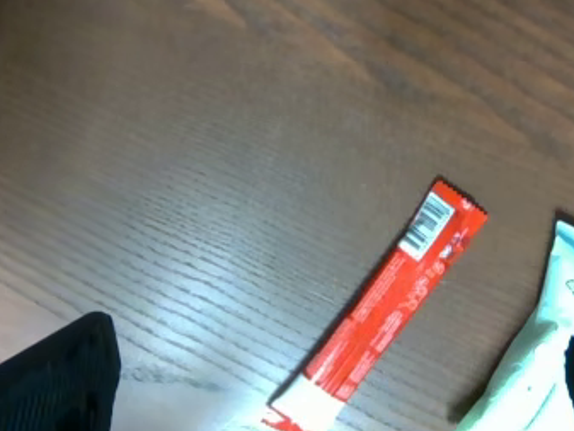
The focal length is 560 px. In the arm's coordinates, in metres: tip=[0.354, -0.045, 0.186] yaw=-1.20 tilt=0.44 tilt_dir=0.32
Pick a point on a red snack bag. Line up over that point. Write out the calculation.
Red snack bag: pixel (448, 218)
Spot straight below the gripper: (326, 208)
Gap right in the image ≈ 0.063 m
Gap up in the image ≈ -0.004 m
Image right, in the arm's axes = (cos(yaw), sin(yaw)) = (cos(-1.20), sin(-1.20)) = (0.362, -0.932)
Image up, in the arm's axes = (-sin(yaw), cos(yaw)) = (0.932, 0.362)
Move = gap right × image right + gap up × image up = 0.063 × (0.362, -0.932) + (-0.004) × (0.932, 0.362) = (0.019, -0.060) m
Target = tip + move = (0.354, -0.045) + (0.019, -0.060) = (0.373, -0.105) m
Distance to move = √(0.019² + (-0.060)²) = 0.063 m
Already lined up (within 0.02 m)? 0.063 ≥ 0.02, so no
